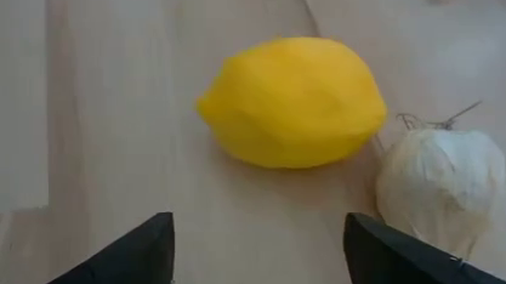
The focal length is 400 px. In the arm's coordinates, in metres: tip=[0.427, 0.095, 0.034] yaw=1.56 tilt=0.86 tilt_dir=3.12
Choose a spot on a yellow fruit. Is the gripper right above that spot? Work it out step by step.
Yellow fruit: at (295, 101)
Going straight down, the gripper lands at: (255, 268)
Gap right in the picture ≈ 0.013 m
Gap up in the picture ≈ 0.046 m
Picture right, in the arm's axes = (cos(yaw), sin(yaw)) = (cos(1.56), sin(1.56)) = (0.011, 1.000)
Picture up, in the arm's axes = (-sin(yaw), cos(yaw)) = (-1.000, 0.011)
Move = gap right × picture right + gap up × picture up = 0.013 × (0.011, 1.000) + 0.046 × (-1.000, 0.011) = (-0.046, 0.014) m
New position = tip + move = (0.427, 0.095) + (-0.046, 0.014) = (0.381, 0.109) m
Distance to move = √((-0.046)² + 0.014²) = 0.048 m
Lined up (within 0.02 m)? 0.048 ≥ 0.02, so no
